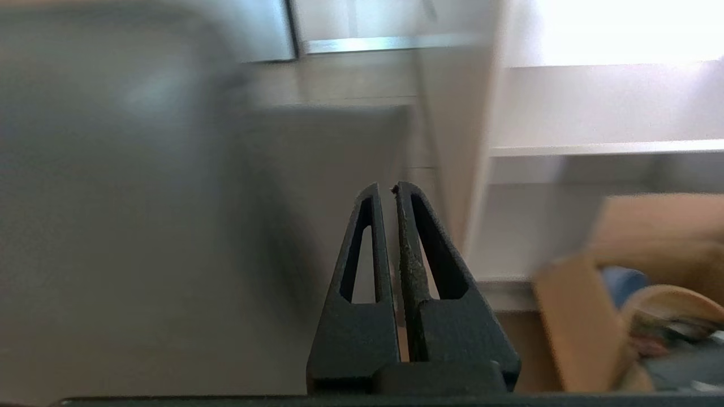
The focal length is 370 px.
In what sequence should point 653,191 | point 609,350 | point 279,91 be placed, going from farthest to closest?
point 279,91, point 653,191, point 609,350

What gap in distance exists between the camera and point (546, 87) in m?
0.713

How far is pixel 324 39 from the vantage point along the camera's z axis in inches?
82.98

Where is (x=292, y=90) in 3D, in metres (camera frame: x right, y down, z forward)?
(-0.354, -0.570, 1.823)

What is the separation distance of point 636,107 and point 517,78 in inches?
8.47

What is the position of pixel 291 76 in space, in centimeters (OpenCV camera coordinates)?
(-38.8, -68.9, 195.0)

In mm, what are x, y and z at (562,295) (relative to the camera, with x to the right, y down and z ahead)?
(359, 164, 660)

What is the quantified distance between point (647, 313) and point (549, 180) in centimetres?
45.6

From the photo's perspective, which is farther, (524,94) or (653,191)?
(653,191)

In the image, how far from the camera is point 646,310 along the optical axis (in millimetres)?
601

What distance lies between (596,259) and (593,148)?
0.765 ft

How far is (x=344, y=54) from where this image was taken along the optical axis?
83.55 inches

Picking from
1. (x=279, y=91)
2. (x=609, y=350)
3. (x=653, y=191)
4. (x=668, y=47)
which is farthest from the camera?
(x=279, y=91)

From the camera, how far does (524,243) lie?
85.7cm

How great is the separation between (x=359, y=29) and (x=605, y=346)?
196.0 cm

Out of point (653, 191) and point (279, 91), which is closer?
point (653, 191)

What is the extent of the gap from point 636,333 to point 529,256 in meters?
0.281

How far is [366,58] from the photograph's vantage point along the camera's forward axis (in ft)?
6.769

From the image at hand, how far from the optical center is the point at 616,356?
538mm

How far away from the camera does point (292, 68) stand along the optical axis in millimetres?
2036

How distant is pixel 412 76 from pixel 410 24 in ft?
1.234

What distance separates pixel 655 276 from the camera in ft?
2.238
